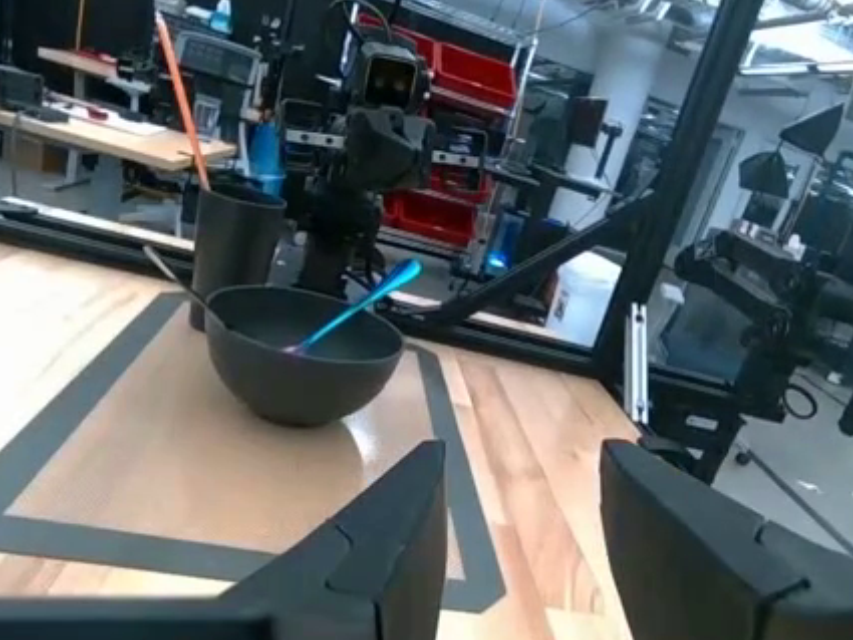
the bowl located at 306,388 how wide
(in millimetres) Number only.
128
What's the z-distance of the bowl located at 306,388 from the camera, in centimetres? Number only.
44.1
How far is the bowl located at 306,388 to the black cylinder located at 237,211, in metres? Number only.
0.205
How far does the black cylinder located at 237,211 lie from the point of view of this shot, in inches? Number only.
21.9
